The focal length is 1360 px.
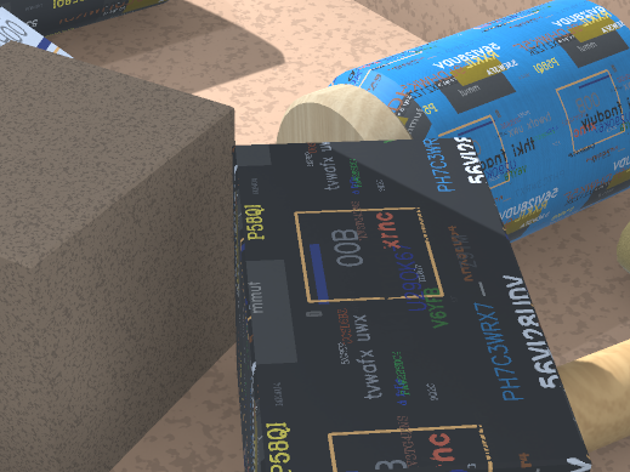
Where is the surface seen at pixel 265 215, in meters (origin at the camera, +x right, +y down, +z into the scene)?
(-0.012, -0.005, 0.329)

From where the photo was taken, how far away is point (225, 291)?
0.393 meters

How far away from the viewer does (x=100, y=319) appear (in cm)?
33.6

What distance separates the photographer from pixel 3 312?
31.7 centimetres

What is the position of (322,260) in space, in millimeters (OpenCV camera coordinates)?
(2, 6, 314)

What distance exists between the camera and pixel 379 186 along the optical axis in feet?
1.118

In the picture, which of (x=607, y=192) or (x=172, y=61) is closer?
(x=607, y=192)

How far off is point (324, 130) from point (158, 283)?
78mm

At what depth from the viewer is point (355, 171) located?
0.346 meters

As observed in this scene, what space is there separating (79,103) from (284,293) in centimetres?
9.5

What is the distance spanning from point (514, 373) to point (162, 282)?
0.113 metres

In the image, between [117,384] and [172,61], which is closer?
[117,384]

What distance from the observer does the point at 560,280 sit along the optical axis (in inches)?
17.27

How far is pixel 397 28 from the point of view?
58.8 centimetres

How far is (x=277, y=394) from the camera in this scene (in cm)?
27.6

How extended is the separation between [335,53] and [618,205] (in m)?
0.149

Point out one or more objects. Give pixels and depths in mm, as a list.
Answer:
- box (29, 267): 304 mm
